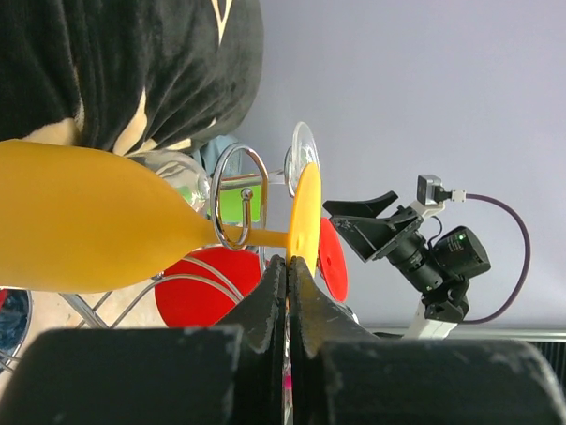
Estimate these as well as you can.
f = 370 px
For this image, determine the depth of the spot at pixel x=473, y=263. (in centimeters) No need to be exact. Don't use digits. Fifty-two centimetres
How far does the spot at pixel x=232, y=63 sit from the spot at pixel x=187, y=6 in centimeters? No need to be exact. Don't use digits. Twelve centimetres
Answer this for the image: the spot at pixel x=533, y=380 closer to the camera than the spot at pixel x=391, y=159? Yes
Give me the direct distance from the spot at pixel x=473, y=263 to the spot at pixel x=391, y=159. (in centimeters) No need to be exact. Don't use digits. Forty-one centimetres
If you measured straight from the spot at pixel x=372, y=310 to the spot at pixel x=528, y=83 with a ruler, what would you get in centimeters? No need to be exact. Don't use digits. Sixty-eight centimetres
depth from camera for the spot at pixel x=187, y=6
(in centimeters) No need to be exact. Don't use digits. Thirty-eight centimetres
